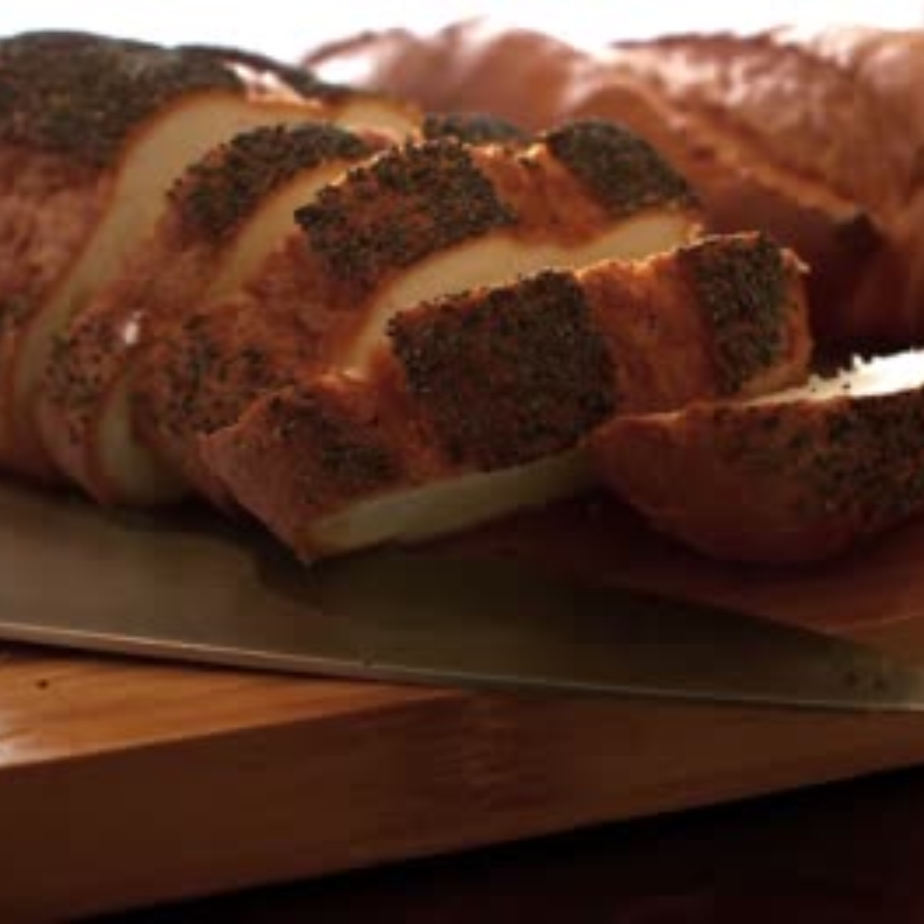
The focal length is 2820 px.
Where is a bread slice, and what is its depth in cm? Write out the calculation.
Pixel: (512, 390)
Endpoints: (239, 495), (799, 285)
Apparent size = √((799 - 239)² + (495 - 285)²) = 598 px
Real size ≈ 10.0 cm
Depth = focal length · real size / apparent size = 2820 · 10.0 / 598 = 47.2 cm
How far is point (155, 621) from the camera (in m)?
0.456
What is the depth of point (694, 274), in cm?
48.5
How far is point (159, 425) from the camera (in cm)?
49.3
